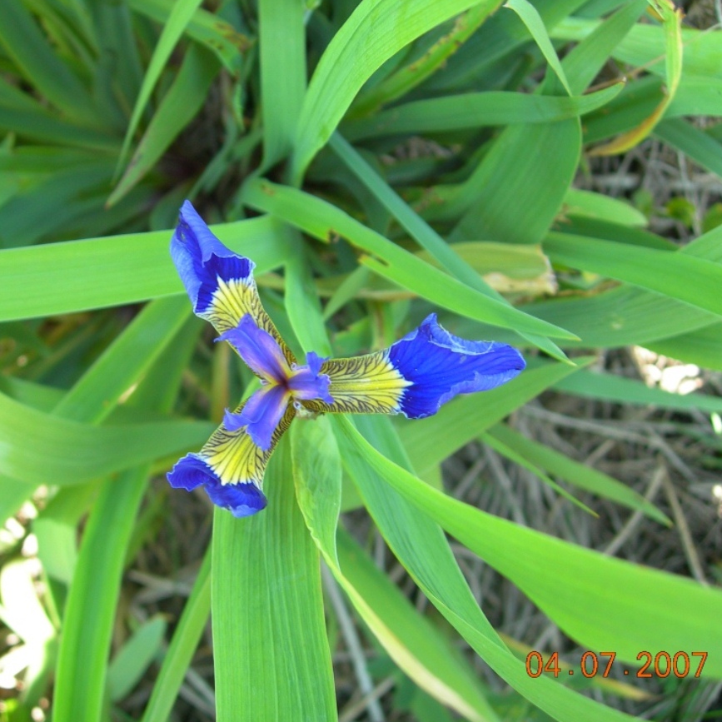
sensor-to-veined petal at pixel (418, 374) distance = 25 centimetres
the blue iris flower at pixel (308, 382) depth estimate = 25 centimetres
sensor-to-broad green leaf at pixel (390, 256) distance = 30 centimetres
the spot at (438, 569) distance to camera = 27 centimetres
closer one (the spot at (437, 384), the spot at (114, 445)) = the spot at (437, 384)
the spot at (488, 258) distance from lens = 36 centimetres
